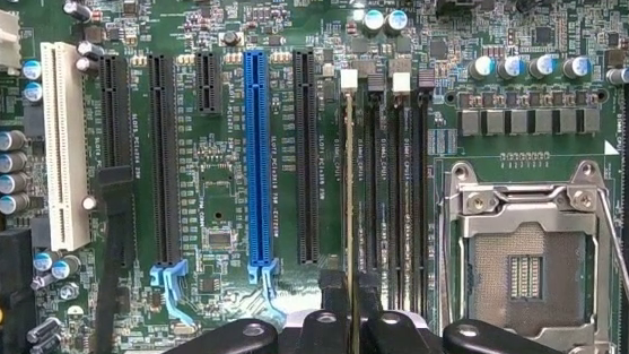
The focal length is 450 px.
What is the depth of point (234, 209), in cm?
19.7
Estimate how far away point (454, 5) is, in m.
0.181
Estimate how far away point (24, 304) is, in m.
0.190
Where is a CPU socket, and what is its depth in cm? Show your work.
Pixel: (526, 266)
Endpoints: (446, 264), (611, 263)
Apparent size = sqrt((611 - 446)^2 + (264 - 263)^2) = 165 px
True size: about 7.3 cm
Depth = focal length * true size / apparent size = 450 * 7.3 / 165 = 19.9 cm
